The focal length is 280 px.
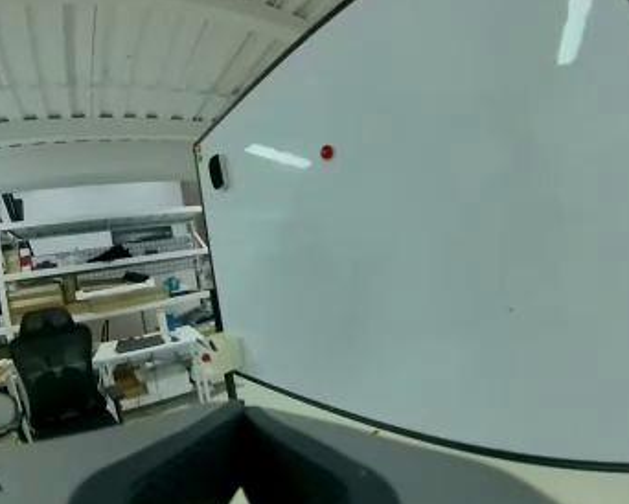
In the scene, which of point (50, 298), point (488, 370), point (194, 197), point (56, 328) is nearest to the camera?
point (488, 370)

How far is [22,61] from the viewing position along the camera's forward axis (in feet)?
3.486

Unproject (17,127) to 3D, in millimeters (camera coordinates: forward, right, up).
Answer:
(1535, -2666, 1229)

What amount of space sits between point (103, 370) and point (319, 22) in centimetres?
231.6

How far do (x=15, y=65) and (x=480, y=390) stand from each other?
2913 mm

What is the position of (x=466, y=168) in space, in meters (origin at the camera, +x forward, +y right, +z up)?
(0.416, 0.237, 0.126)

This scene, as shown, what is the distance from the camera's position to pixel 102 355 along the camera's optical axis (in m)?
1.491

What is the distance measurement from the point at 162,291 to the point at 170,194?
2.875 m

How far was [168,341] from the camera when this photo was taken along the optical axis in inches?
69.45

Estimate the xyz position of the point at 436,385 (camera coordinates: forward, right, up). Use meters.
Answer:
(0.467, 0.224, -0.231)

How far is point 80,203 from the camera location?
3.301 m

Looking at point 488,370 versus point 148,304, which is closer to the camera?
point 488,370

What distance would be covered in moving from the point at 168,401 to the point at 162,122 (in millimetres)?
2897

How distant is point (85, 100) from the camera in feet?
5.799

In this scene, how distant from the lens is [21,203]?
324.5 centimetres

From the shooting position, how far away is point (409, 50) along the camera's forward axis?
0.439 meters

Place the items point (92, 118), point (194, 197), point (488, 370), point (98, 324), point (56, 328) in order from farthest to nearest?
point (194, 197), point (98, 324), point (92, 118), point (56, 328), point (488, 370)

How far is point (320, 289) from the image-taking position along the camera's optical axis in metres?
0.632

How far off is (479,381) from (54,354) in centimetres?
196.1

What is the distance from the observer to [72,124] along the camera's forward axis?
1899 mm

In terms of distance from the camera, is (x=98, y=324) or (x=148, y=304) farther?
(x=98, y=324)

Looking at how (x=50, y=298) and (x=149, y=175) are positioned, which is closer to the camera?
(x=50, y=298)

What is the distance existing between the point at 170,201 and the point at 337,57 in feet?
15.127
